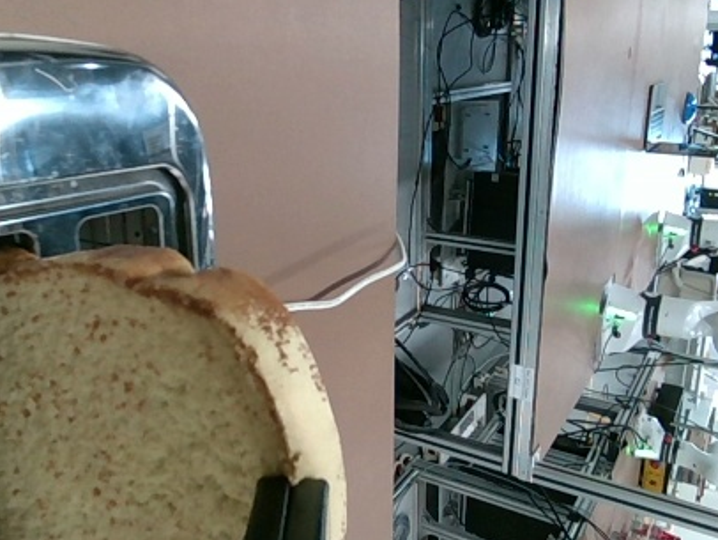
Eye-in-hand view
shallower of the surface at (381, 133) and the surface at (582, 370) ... surface at (381, 133)
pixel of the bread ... (121, 424)
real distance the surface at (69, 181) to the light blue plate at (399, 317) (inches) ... light blue plate not found
